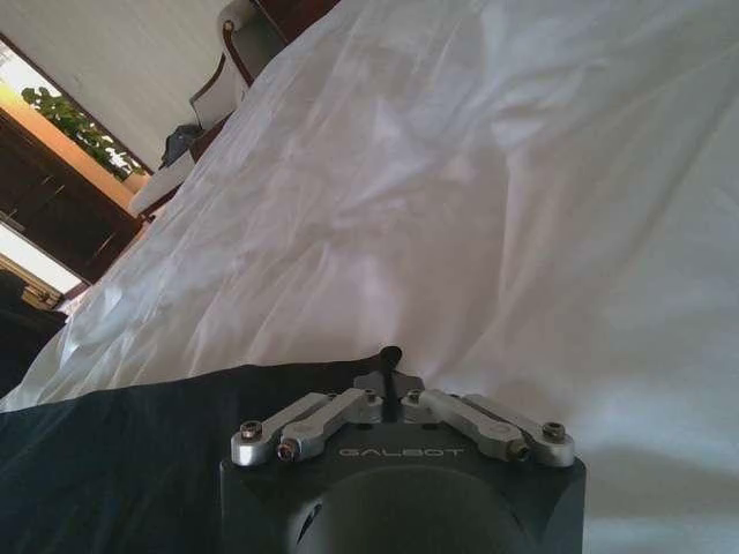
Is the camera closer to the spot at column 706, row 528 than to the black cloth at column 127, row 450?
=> yes
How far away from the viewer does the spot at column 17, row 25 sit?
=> 3.52 m
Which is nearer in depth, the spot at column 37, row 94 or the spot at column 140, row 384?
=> the spot at column 140, row 384
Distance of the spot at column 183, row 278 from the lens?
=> 0.51 m
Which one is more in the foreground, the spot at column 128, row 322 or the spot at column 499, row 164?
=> the spot at column 499, row 164
